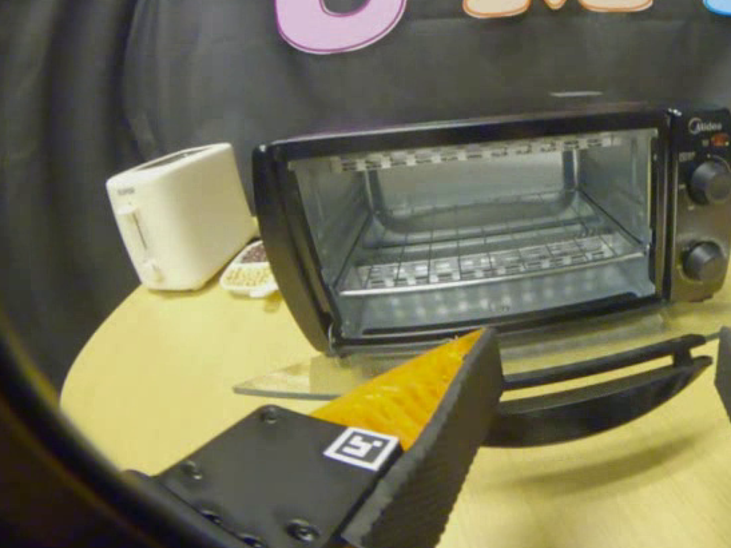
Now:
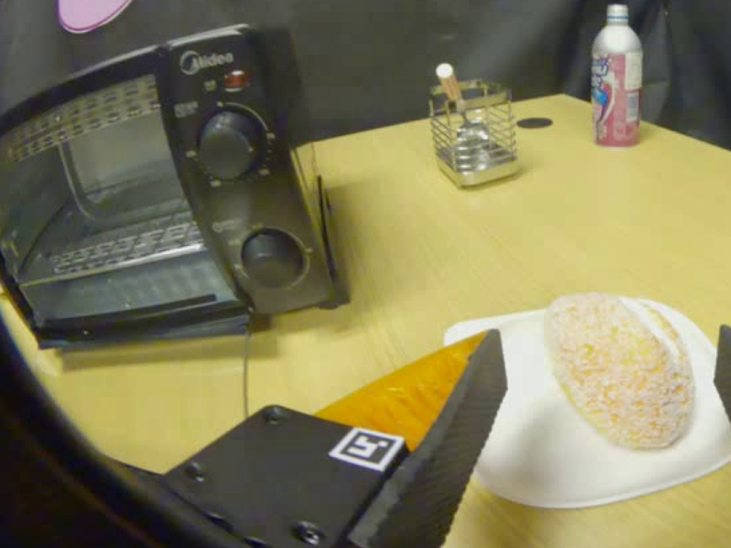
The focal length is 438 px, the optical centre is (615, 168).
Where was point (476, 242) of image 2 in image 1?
out of view
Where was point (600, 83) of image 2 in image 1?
out of view
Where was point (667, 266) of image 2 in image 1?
out of view
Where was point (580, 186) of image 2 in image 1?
out of view
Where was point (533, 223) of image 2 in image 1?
out of view
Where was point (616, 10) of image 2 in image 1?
out of view
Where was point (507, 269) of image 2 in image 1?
out of view
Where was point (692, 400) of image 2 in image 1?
out of view
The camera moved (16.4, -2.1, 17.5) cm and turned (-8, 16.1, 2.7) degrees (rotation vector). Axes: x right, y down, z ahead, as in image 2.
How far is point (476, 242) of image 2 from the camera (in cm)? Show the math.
Same point in image 1: out of view, so can't triangulate
Depth ≈ 34.3 cm
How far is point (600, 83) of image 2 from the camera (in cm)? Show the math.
Same point in image 1: out of view, so can't triangulate
Depth ≈ 53.1 cm
